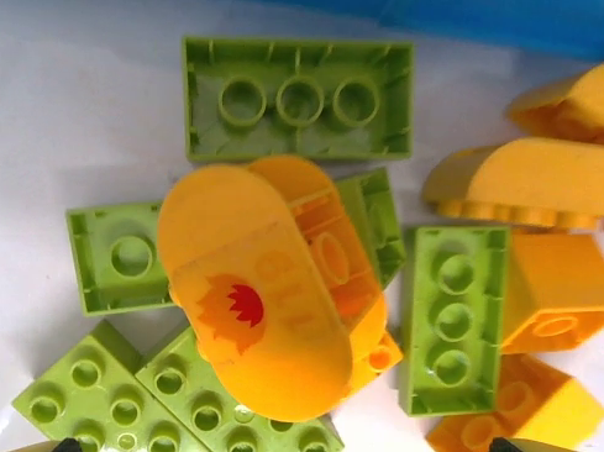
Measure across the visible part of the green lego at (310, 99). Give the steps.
True size ≈ 6.3 cm
Edge pixels: (185, 99), (410, 99)
Size in pixels = 410 - 185 = 225 px
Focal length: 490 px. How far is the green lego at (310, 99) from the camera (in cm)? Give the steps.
Distance = focal length · true size / size in pixels = 490 · 6.3 / 225 = 13.7 cm
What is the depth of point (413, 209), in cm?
16.3
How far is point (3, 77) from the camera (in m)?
0.142
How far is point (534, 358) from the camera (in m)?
0.164
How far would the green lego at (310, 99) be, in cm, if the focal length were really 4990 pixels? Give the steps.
Distance = focal length · true size / size in pixels = 4990 · 6.3 / 225 = 139.7 cm
